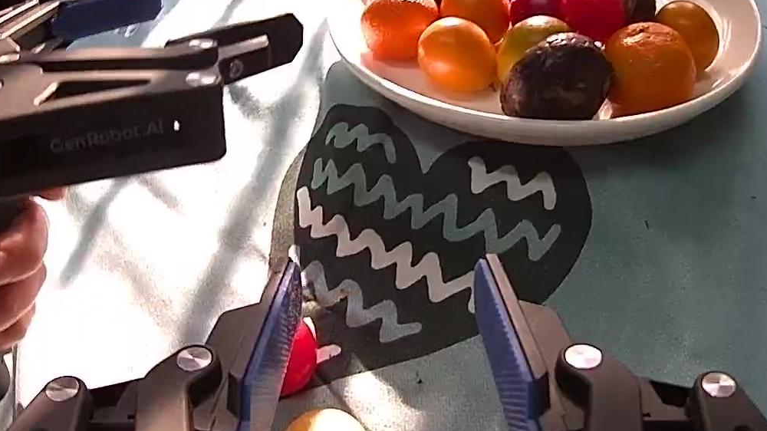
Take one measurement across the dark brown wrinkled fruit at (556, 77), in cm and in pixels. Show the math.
Physical size ≈ 3.2 cm
Edge pixels: (556, 34), (556, 119)
Apparent size = 119 − 34 = 85 px
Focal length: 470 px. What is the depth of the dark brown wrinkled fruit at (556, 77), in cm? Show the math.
Distance = focal length × physical size ÷ apparent size = 470 × 3.2 ÷ 85 = 17.7 cm
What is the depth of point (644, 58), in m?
0.173
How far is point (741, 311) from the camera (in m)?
0.130
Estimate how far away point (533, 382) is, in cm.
7.4
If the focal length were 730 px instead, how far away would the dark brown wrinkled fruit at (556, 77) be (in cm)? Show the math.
Distance = focal length × physical size ÷ apparent size = 730 × 3.2 ÷ 85 = 27.5 cm
